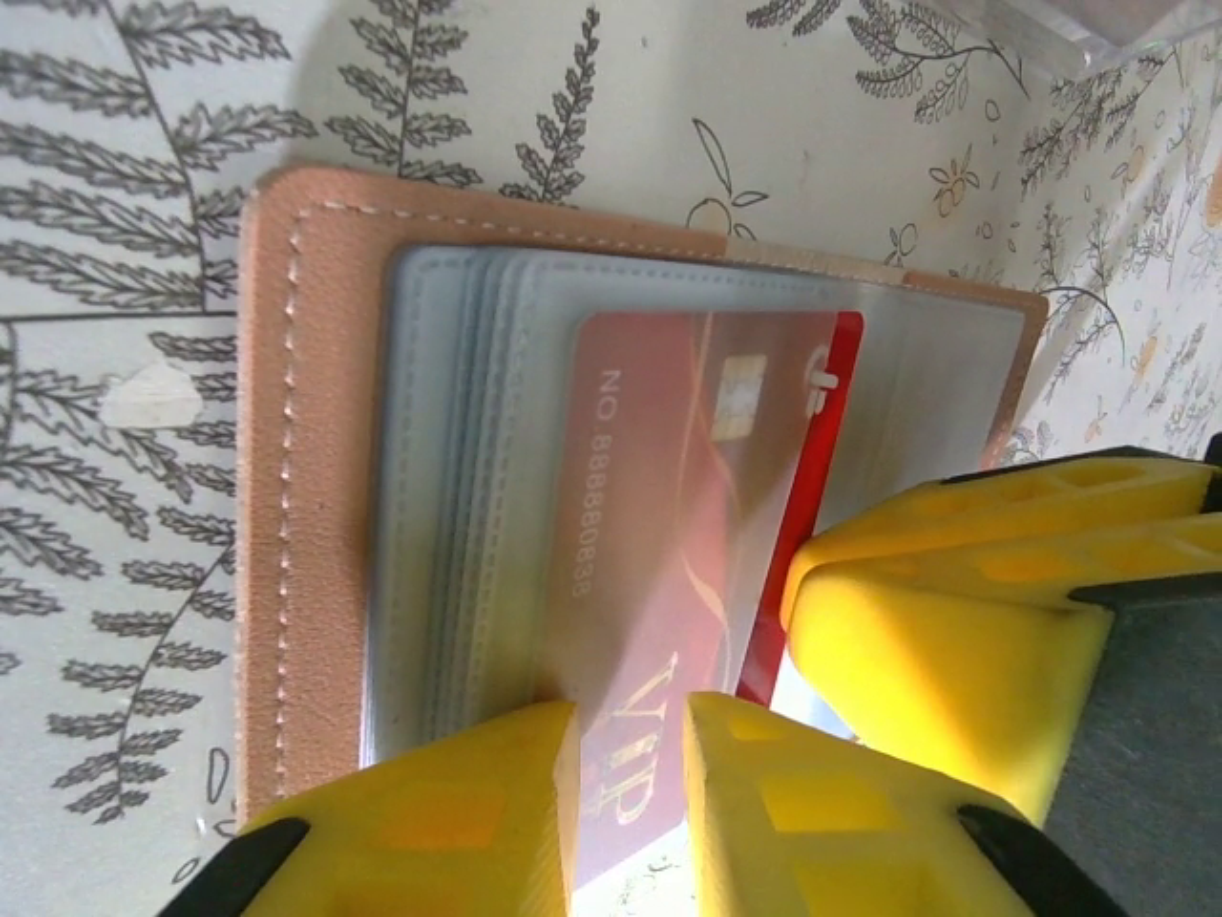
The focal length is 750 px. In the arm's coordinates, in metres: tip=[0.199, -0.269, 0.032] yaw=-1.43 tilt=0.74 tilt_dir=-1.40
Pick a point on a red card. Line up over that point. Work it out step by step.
Red card: pixel (669, 480)
Going straight down, the gripper lands at: (599, 706)
Error right in the image ≈ 0.011 m
Error up in the image ≈ 0.030 m
Image right, in the arm's axes = (cos(yaw), sin(yaw)) = (cos(-1.43), sin(-1.43)) = (0.140, -0.990)
Image up, in the arm's axes = (-sin(yaw), cos(yaw)) = (0.990, 0.140)
Move = error right × image right + error up × image up = 0.011 × (0.140, -0.990) + 0.030 × (0.990, 0.140) = (0.031, -0.007) m
New position = tip + move = (0.199, -0.269) + (0.031, -0.007) = (0.230, -0.276) m
Length of the move = √(0.031² + (-0.007)²) = 0.032 m
Lined up before the move (within 0.02 m)? 0.032 ≥ 0.02, so no
